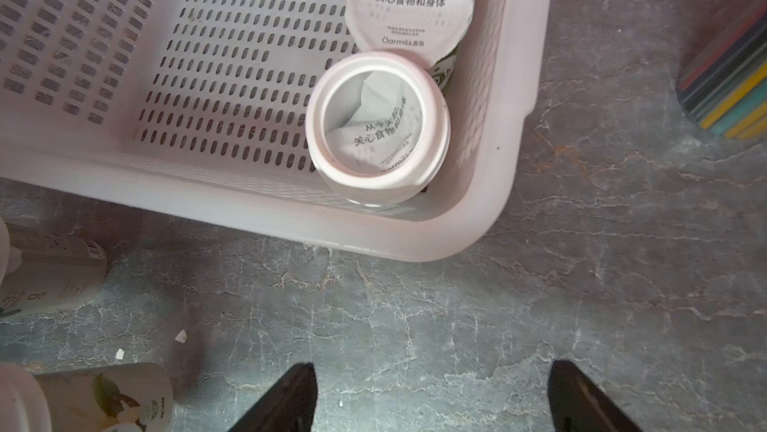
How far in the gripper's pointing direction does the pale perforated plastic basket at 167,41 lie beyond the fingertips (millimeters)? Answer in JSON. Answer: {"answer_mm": 244}
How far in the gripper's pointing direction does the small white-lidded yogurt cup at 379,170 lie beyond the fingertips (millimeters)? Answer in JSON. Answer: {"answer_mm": 78}
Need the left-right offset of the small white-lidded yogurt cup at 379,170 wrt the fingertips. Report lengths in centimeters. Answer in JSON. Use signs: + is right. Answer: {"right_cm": -2.4}
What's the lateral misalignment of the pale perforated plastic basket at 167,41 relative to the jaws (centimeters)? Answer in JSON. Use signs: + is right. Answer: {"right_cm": -23.5}
